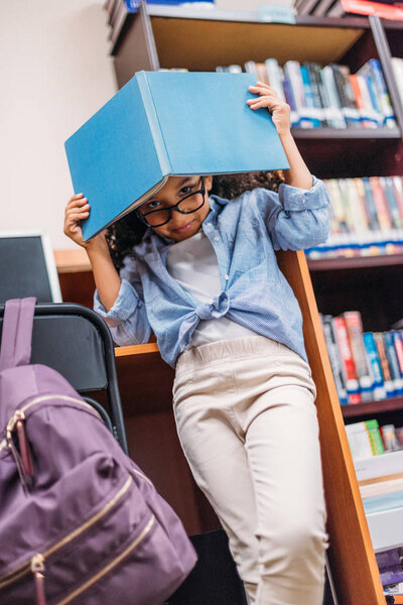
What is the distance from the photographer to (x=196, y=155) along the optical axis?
100 cm

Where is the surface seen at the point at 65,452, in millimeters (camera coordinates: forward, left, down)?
(743, 175, 193)

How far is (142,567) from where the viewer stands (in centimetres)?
75

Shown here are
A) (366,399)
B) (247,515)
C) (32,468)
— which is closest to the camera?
(32,468)

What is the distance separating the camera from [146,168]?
3.25ft

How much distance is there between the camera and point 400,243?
1718 millimetres

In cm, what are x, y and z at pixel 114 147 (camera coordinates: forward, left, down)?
(106, 16, -29)

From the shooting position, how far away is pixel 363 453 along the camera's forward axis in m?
1.58

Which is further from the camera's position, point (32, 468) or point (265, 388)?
point (265, 388)

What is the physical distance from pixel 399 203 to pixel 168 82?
97cm

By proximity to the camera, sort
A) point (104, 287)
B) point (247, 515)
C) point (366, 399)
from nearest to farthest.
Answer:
point (247, 515)
point (104, 287)
point (366, 399)

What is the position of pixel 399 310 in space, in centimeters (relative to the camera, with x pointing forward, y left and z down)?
(193, -66, 3)

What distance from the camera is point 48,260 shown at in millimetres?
1282

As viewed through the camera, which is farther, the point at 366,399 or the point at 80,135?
the point at 366,399

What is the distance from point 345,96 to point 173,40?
56cm

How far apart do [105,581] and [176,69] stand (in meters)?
1.58

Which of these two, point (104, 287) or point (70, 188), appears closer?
point (104, 287)

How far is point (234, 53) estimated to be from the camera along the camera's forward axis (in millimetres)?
1900

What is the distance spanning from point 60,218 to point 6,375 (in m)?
1.08

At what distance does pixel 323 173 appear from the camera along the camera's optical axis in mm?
1992

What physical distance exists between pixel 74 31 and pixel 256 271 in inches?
52.8

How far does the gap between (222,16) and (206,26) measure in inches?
2.2

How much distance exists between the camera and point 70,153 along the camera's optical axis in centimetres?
117
